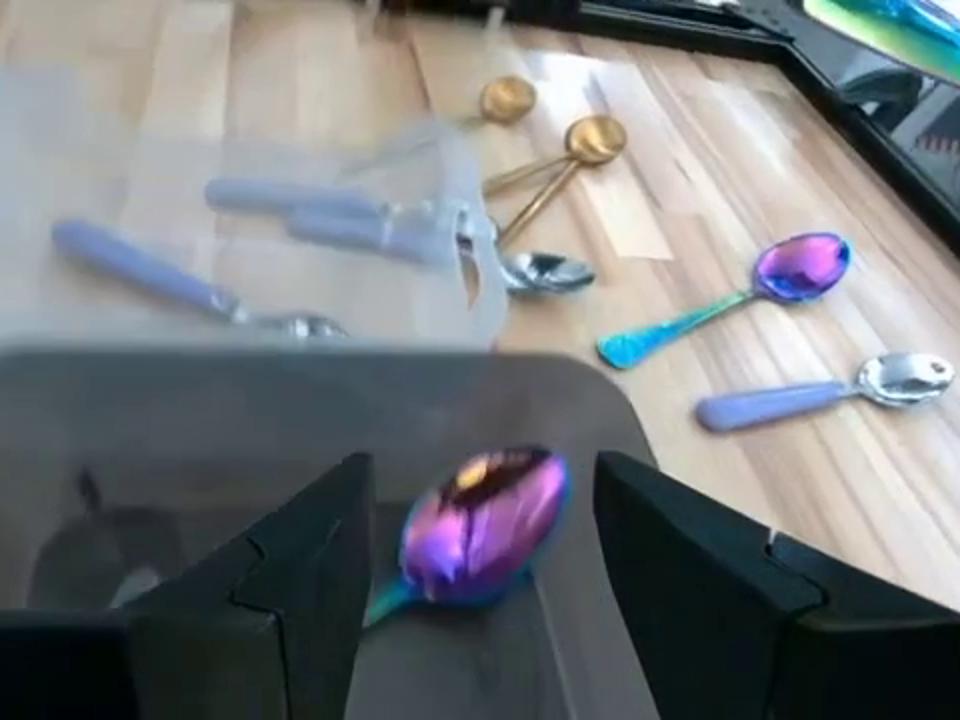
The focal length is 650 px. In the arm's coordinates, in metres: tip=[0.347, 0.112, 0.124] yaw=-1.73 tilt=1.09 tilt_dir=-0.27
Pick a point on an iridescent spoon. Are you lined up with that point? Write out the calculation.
Iridescent spoon: at (481, 527)
Where the gripper would land, going straight down: (386, 690)
Offset right in the picture ≈ 0.023 m
Offset up in the picture ≈ 0.039 m
Picture right, in the arm's axes = (cos(yaw), sin(yaw)) = (cos(-1.73), sin(-1.73)) = (-0.159, -0.987)
Picture up, in the arm's axes = (-sin(yaw), cos(yaw)) = (0.987, -0.159)
Move = offset right · picture right + offset up · picture up = 0.023 · (-0.159, -0.987) + 0.039 · (0.987, -0.159) = (0.035, -0.029) m
Target = tip + move = (0.347, 0.112) + (0.035, -0.029) = (0.382, 0.083) m
Distance to move = √(0.035² + (-0.029)²) = 0.045 m
Lined up (within 0.02 m)? 0.045 ≥ 0.02, so no
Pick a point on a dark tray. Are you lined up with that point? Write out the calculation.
Dark tray: at (201, 433)
Where the gripper would land, going straight down: (386, 690)
Offset right in the picture ≈ -0.069 m
Offset up in the picture ≈ 0.064 m
Picture right, in the arm's axes = (cos(yaw), sin(yaw)) = (cos(-1.73), sin(-1.73)) = (-0.159, -0.987)
Picture up, in the arm's axes = (-sin(yaw), cos(yaw)) = (0.987, -0.159)
Move = offset right · picture right + offset up · picture up = -0.069 · (-0.159, -0.987) + 0.064 · (0.987, -0.159) = (0.074, 0.058) m
Target = tip + move = (0.347, 0.112) + (0.074, 0.058) = (0.421, 0.170) m
Distance to move = √(0.074² + 0.058²) = 0.094 m
Lined up (within 0.02 m)? 0.094 ≥ 0.02, so no
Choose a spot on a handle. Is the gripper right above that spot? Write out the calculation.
Handle: at (85, 241)
Where the gripper would land, going straight down: (386, 690)
Offset right in the picture ≈ -0.148 m
Offset up in the picture ≈ 0.179 m
Picture right, in the arm's axes = (cos(yaw), sin(yaw)) = (cos(-1.73), sin(-1.73)) = (-0.159, -0.987)
Picture up, in the arm's axes = (-sin(yaw), cos(yaw)) = (0.987, -0.159)
Move = offset right · picture right + offset up · picture up = -0.148 · (-0.159, -0.987) + 0.179 · (0.987, -0.159) = (0.200, 0.118) m
Target = tip + move = (0.347, 0.112) + (0.200, 0.118) = (0.547, 0.230) m
Distance to move = √(0.200² + 0.118²) = 0.232 m
Lined up (within 0.02 m)? 0.232 ≥ 0.02, so no
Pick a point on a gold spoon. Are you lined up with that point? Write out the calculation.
Gold spoon: at (595, 133)
Where the gripper would land, going straight down: (386, 690)
Offset right in the picture ≈ 0.125 m
Offset up in the picture ≈ 0.354 m
Picture right, in the arm's axes = (cos(yaw), sin(yaw)) = (cos(-1.73), sin(-1.73)) = (-0.159, -0.987)
Picture up, in the arm's axes = (-sin(yaw), cos(yaw)) = (0.987, -0.159)
Move = offset right · picture right + offset up · picture up = 0.125 · (-0.159, -0.987) + 0.354 · (0.987, -0.159) = (0.330, -0.180) m
Target = tip + move = (0.347, 0.112) + (0.330, -0.180) = (0.677, -0.068) m
Distance to move = √(0.330² + (-0.180)²) = 0.376 m
Lined up (within 0.02 m)? 0.376 ≥ 0.02, so no
